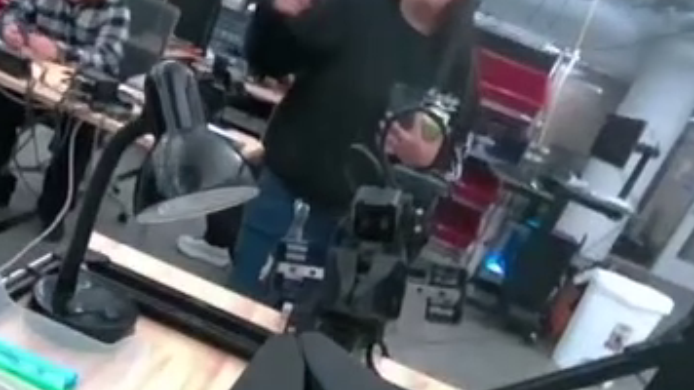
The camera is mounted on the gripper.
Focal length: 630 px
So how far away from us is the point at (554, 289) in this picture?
4346 mm.
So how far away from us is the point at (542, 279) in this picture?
4358 mm.
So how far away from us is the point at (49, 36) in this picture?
2631 mm.
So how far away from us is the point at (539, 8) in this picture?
4669 mm.
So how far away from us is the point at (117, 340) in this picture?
670 mm.
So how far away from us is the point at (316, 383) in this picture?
84 mm.
